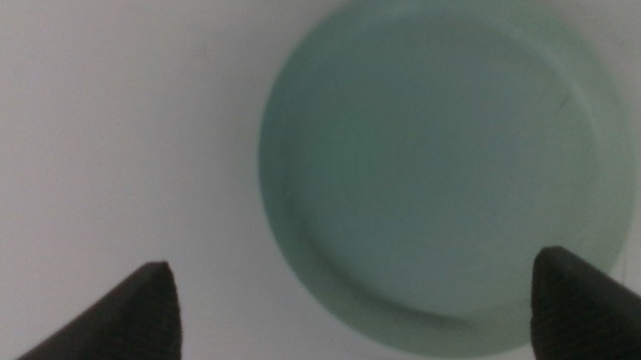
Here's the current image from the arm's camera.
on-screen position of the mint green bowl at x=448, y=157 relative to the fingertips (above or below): above
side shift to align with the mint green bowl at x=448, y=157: 5 cm to the right
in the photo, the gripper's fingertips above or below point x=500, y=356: above
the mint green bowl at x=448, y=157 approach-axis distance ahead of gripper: 17 cm
